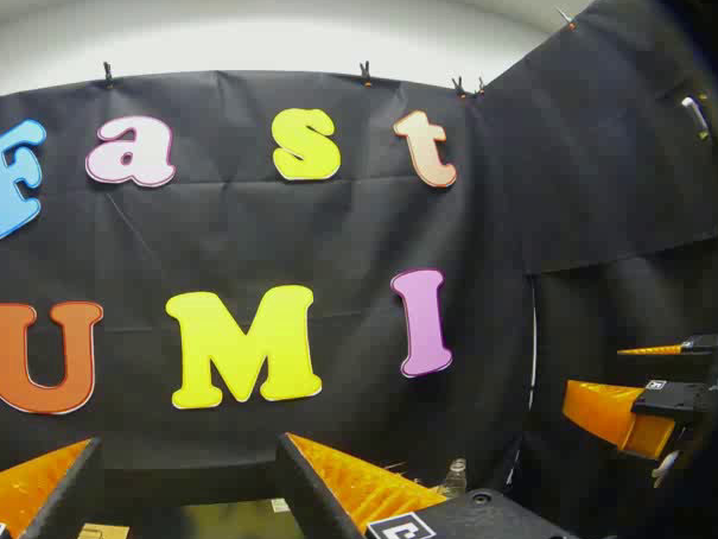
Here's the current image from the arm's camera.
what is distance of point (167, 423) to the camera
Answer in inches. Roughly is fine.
27
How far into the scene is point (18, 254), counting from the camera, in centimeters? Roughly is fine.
62
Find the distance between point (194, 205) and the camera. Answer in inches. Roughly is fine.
33
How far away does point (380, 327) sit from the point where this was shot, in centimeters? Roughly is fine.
94
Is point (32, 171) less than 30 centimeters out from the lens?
Nope
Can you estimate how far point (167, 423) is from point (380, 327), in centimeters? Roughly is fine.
57
